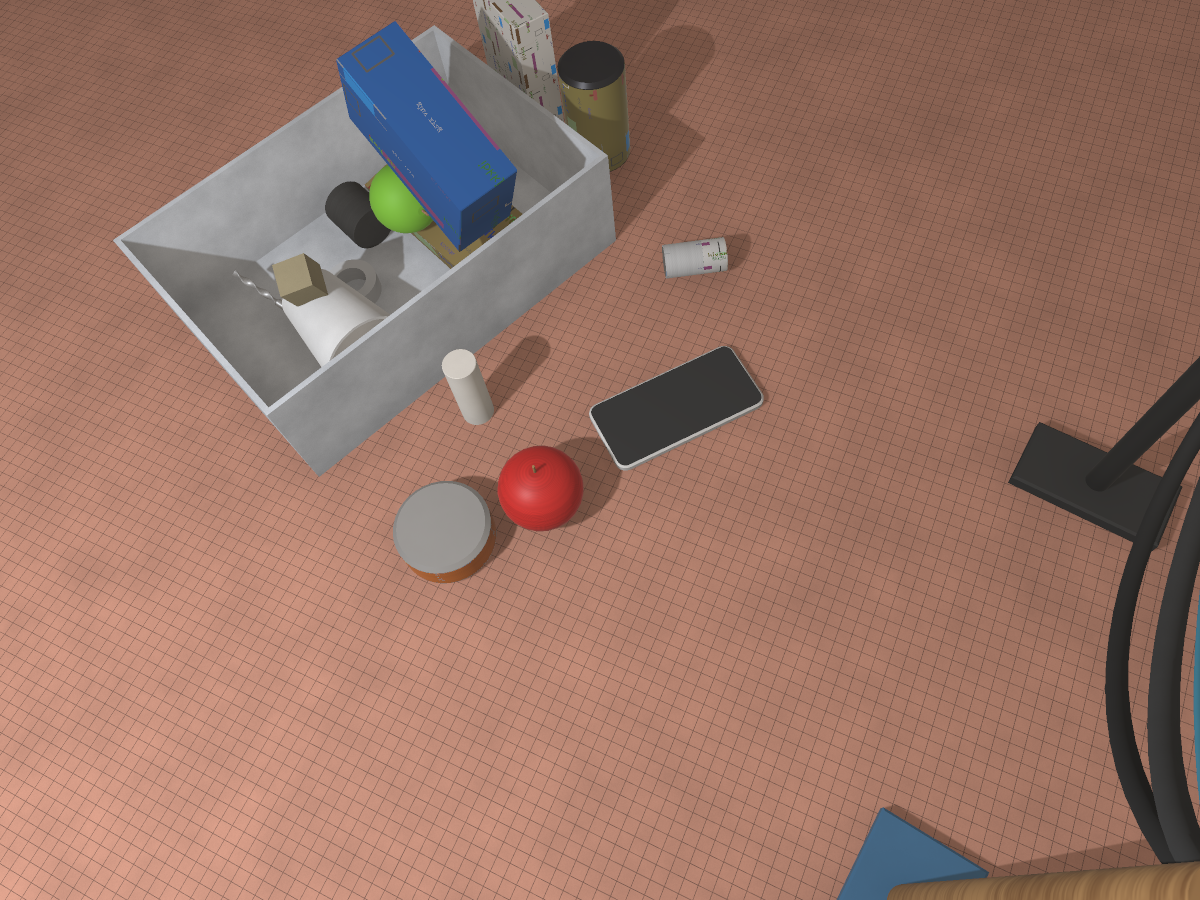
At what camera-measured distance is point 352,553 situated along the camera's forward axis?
0.810m

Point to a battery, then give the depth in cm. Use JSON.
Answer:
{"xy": [695, 257], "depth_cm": 88.7}

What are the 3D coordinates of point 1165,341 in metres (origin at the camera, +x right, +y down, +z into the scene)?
(0.521, -0.100, 0.840)

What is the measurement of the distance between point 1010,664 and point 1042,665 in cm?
2.4

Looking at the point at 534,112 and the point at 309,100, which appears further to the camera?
the point at 309,100

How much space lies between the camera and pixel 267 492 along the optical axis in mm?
843

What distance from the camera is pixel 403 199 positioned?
2.810 feet

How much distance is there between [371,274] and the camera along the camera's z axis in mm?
919

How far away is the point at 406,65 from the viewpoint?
76.7 centimetres

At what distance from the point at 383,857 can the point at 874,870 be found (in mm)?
365

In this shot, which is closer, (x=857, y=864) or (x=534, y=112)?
(x=857, y=864)

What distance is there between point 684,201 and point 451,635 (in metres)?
0.506

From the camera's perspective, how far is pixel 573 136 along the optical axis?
0.849 meters

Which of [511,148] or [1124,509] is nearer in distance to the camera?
[1124,509]

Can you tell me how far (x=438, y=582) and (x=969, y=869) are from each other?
1.518ft

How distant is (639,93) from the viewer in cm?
103.2

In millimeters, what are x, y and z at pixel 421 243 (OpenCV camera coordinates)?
(-187, -217, 956)

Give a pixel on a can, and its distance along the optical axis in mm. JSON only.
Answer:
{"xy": [444, 532], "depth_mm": 774}

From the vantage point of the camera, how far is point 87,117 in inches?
42.71
